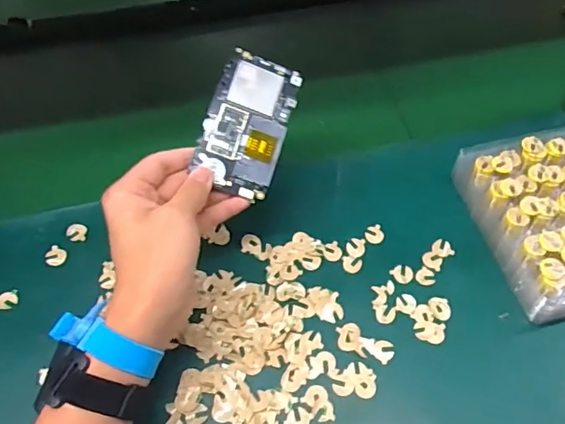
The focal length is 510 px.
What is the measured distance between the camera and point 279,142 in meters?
0.44

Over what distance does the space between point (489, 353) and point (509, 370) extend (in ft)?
0.07

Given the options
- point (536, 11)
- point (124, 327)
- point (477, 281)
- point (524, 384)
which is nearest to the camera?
point (124, 327)

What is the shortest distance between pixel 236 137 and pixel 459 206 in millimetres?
230

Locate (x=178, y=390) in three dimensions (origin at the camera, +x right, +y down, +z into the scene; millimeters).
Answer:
(-80, 138, 404)

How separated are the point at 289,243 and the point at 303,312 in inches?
2.77

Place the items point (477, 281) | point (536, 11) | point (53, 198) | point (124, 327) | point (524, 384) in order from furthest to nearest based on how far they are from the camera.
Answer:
point (536, 11) > point (53, 198) > point (477, 281) > point (524, 384) > point (124, 327)

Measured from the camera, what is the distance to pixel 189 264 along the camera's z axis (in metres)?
0.37

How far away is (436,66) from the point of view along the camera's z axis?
0.67m

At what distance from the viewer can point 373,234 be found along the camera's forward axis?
0.48m

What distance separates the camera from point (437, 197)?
1.658 ft

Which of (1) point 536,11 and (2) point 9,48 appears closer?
(2) point 9,48

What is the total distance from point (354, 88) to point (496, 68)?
18.6cm

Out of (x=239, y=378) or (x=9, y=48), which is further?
(x=9, y=48)

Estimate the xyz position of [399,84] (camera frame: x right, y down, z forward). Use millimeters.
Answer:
(151, -164, 648)

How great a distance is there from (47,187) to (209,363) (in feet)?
1.38

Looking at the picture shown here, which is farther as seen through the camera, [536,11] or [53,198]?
[536,11]

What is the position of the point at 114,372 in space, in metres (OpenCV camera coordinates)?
(-0.110, 0.106, 0.348)

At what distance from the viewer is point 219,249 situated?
48.5cm

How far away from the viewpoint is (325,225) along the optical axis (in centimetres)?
49.2

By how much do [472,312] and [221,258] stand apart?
230 millimetres

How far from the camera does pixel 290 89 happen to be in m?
0.45

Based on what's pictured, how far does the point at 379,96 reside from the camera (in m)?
0.63
